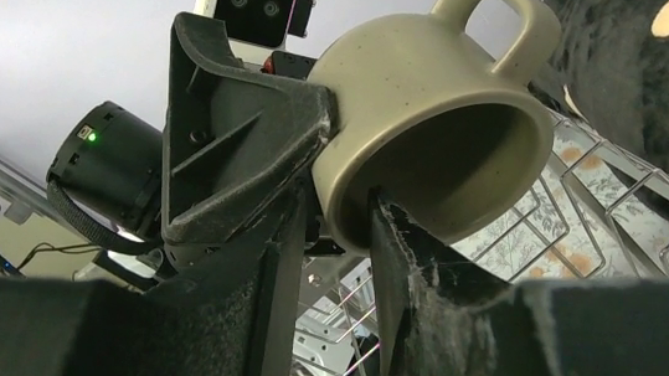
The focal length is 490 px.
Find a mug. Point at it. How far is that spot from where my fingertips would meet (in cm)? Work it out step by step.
Where the fingertips would meet: at (337, 194), depth ≈ 14.9 cm
Mug: at (452, 159), depth ≈ 16.4 cm
Forward = object depth − fingertip depth = 16.4 − 14.9 = 1.5 cm
Right of the fingertips ≈ 3.9 cm
Down from the fingertips ≈ -1.0 cm
Distance = √(forward² + right² + down²) = √(1.5² + 3.9² + (-1.0)²) = 4.3 cm
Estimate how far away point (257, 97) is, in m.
0.154
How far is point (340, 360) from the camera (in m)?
0.579
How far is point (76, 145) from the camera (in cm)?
25.0
